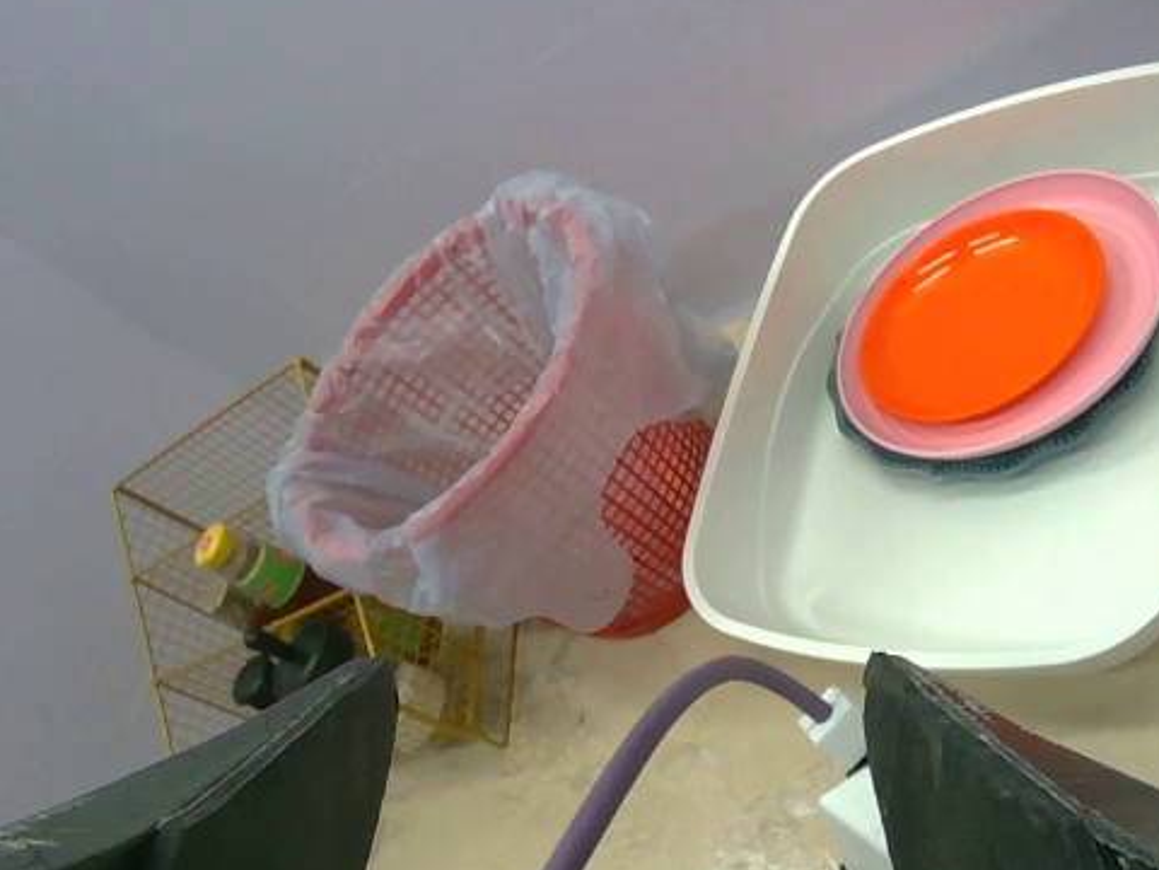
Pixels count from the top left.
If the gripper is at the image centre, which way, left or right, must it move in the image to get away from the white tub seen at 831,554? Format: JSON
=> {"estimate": "left"}
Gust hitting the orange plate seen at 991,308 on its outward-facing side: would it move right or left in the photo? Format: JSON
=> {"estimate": "left"}
